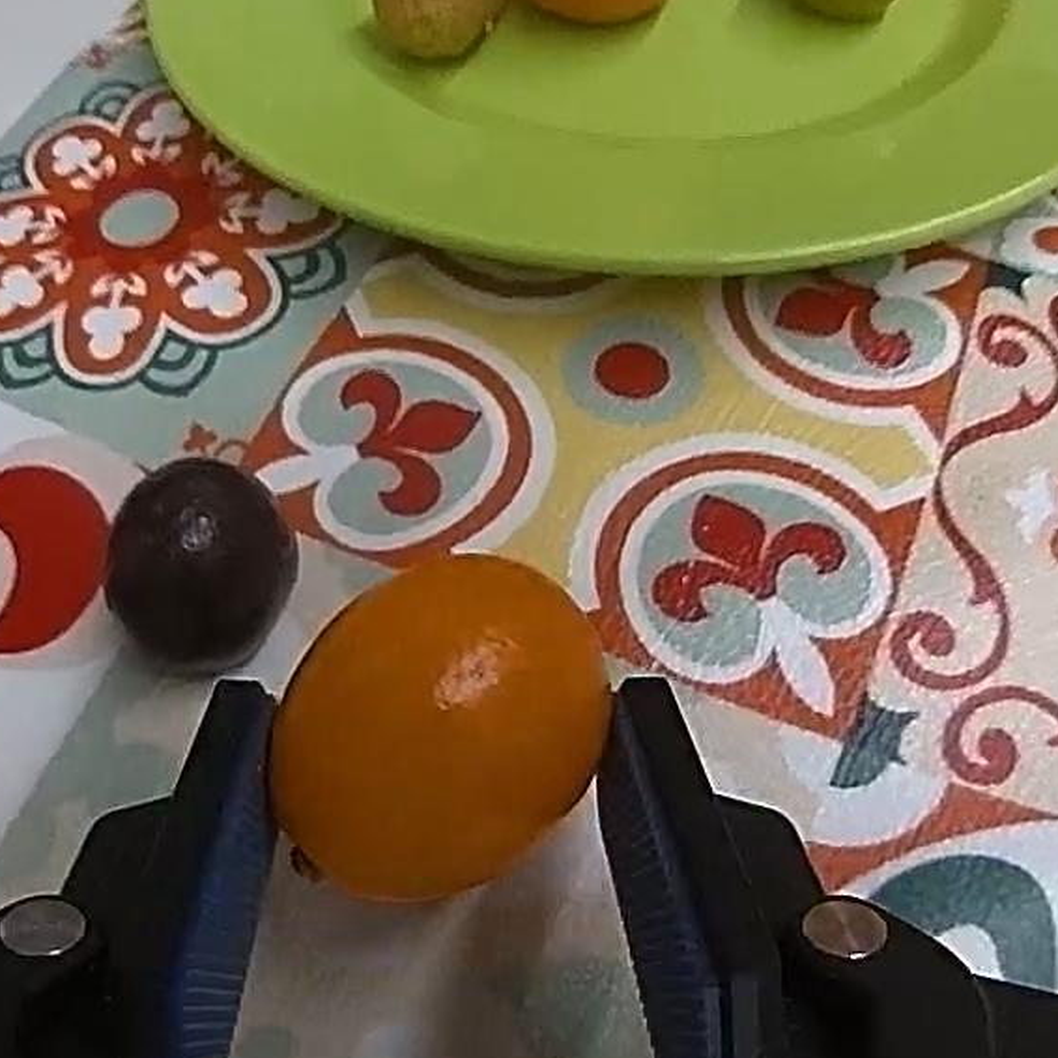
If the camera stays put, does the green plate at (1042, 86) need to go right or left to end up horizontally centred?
Left.

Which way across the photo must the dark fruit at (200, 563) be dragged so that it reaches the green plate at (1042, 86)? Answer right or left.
Right.

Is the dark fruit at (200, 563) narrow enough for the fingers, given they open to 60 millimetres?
Yep.

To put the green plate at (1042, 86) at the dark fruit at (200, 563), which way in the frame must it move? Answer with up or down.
Down.

